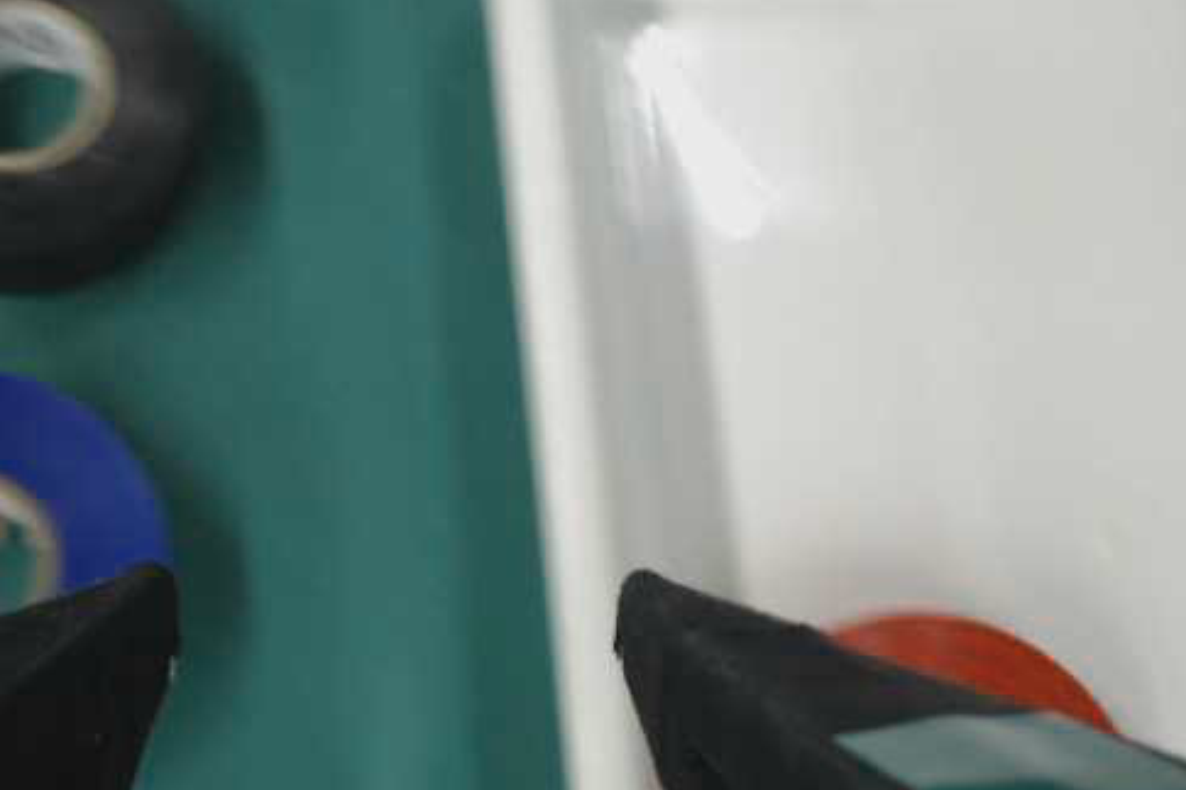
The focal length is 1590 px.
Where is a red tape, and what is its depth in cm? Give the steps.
Location: (964, 661)
Edge pixels: (861, 616), (1095, 694)
Span in pixels = sqrt((1095 - 861)^2 + (694 - 616)^2) = 247 px
True span ≈ 4.2 cm
Depth = focal length * true span / span in pixels = 1590 * 4.2 / 247 = 27.0 cm
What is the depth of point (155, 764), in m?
0.285
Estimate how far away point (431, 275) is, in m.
0.312
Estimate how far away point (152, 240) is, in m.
0.311
